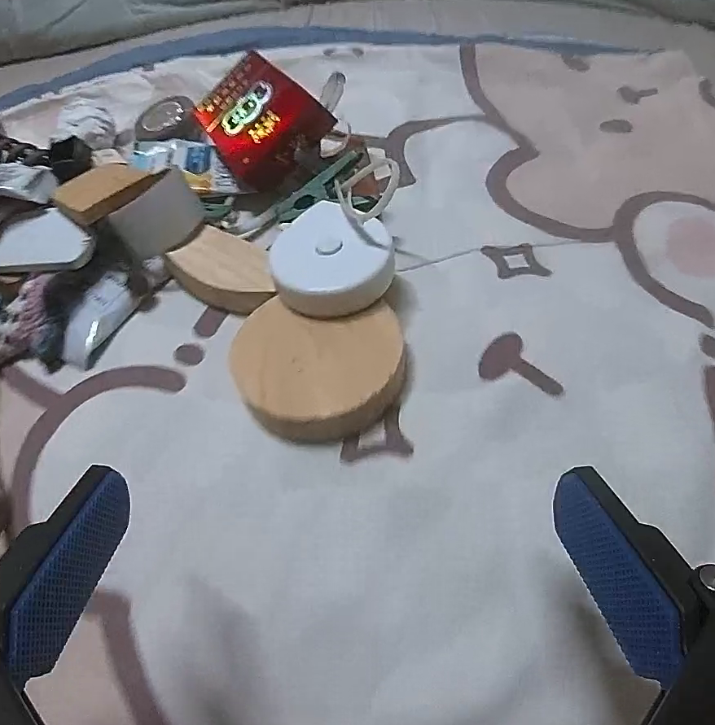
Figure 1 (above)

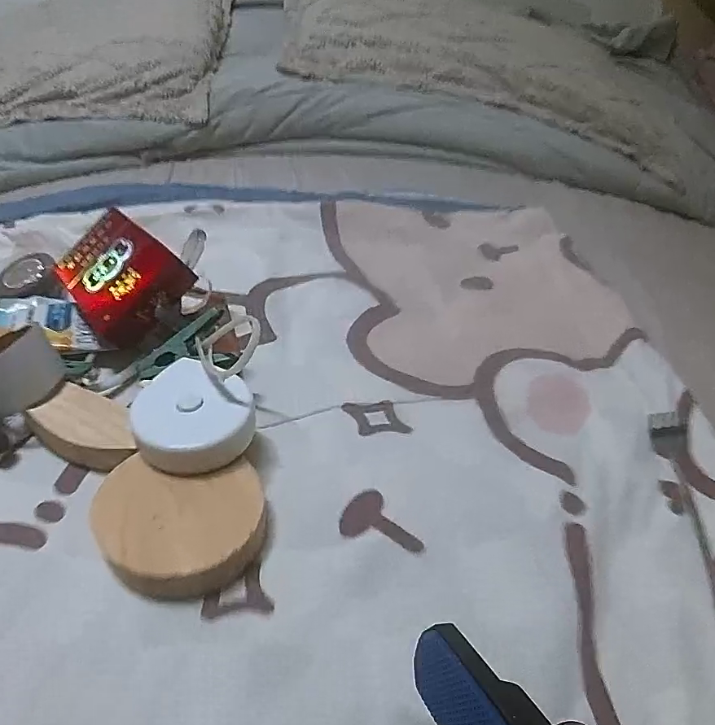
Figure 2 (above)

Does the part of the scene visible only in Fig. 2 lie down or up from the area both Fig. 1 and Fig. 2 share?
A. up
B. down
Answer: A.
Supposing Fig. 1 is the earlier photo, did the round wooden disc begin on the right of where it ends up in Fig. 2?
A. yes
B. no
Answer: A.
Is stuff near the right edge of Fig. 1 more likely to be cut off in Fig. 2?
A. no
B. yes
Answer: A.
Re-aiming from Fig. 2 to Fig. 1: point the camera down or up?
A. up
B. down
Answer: B.
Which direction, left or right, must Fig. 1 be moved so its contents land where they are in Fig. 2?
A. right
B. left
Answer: B.
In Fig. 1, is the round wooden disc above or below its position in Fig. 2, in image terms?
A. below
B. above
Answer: B.
